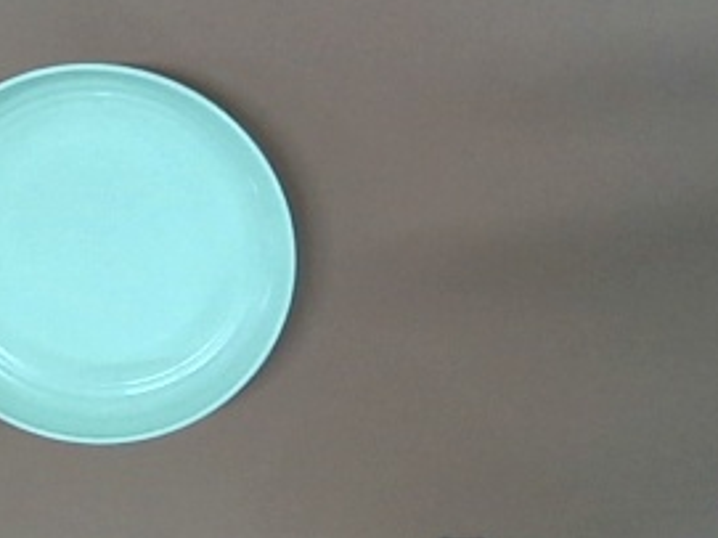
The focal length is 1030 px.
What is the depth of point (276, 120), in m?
0.512
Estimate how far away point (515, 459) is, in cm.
55.8
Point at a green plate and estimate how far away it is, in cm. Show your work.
Pixel: (91, 223)
Edges: (95, 64), (95, 441)
Span in the image = 441 - 64 = 377 px
Real span: about 19.8 cm
Depth = focal length * real span / span in the image = 1030 * 19.8 / 377 = 54.1 cm
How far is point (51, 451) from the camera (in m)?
0.566
